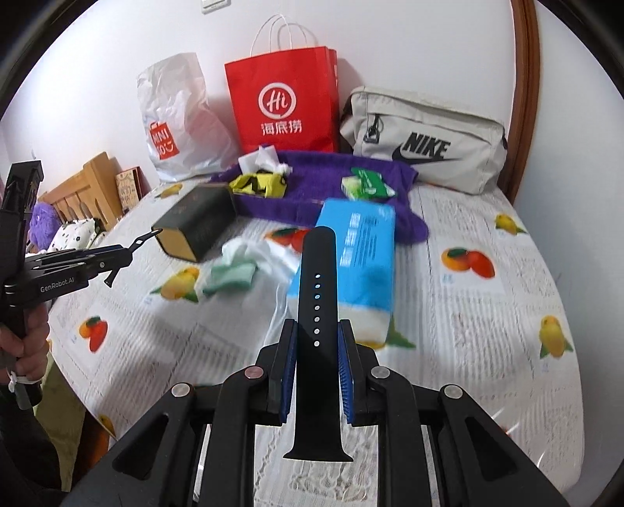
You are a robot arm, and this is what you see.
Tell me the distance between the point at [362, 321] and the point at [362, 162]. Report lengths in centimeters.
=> 36.2
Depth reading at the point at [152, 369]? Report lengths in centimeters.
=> 19.9
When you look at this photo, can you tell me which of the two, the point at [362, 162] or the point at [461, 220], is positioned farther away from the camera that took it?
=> point at [362, 162]
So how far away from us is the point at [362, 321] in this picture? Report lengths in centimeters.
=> 19.6
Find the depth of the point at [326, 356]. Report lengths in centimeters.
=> 10.4
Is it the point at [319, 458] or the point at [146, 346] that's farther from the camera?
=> point at [146, 346]
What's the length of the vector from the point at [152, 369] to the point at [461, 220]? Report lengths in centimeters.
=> 48.3
